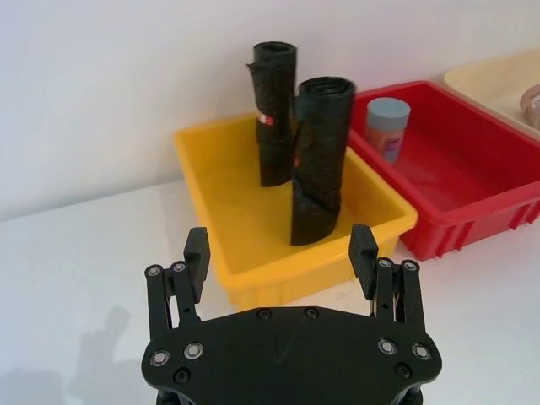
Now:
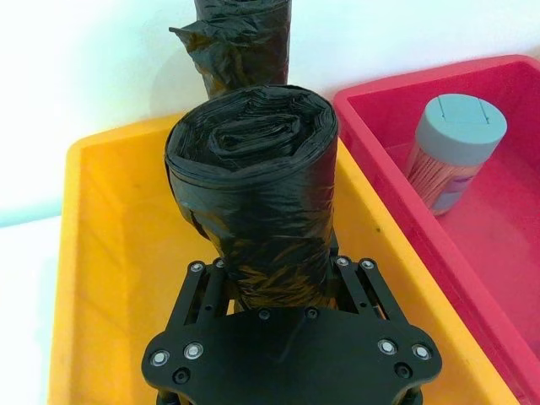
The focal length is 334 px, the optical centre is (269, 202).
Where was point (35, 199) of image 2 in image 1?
[138, 175]
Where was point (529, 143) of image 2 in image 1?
[436, 129]
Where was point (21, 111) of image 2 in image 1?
[148, 115]
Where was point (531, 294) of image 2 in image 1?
[439, 201]
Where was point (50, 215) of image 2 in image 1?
[144, 188]
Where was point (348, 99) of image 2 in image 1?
hidden
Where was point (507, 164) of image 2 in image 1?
[427, 143]
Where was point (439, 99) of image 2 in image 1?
[374, 100]
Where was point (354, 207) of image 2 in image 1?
hidden
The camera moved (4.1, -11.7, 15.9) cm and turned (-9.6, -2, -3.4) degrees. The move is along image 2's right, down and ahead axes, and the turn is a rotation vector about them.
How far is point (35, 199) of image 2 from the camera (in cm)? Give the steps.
Same point in image 1: (138, 175)
Lens distortion: small
Corrected for the turn = (138, 175) rotated by (9.6, 2, 3.4) degrees = (151, 110)
Shift in x = 151 − 35 = 116 px
Pixels from centre = 151 − 269 = -118 px
Depth = (focal length × move right − pixels from centre × move ahead) ÷ shift = (334 × 4.1 − (-118) × 15.9) ÷ 116 = (1369.4 − (-1876.2)) ÷ 116 = 3245.6 ÷ 116 = 28.0 cm
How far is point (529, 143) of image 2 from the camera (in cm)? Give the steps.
Same point in image 1: (436, 129)
Lens distortion: small
Corrected for the turn = (436, 129) rotated by (9.6, 2, 3.4) degrees = (466, 77)
Shift in y = 77 − 143 = -66 px
Pixels from centre = 77 − 202 = -125 px
Depth = (focal length × move down − pixels from centre × move ahead) ÷ shift = (334 × (-11.7) − (-125) × 15.9) ÷ (-66) = (-3907.8 − (-1987.5)) ÷ (-66) = -1920.3 ÷ (-66) = 29.1 cm
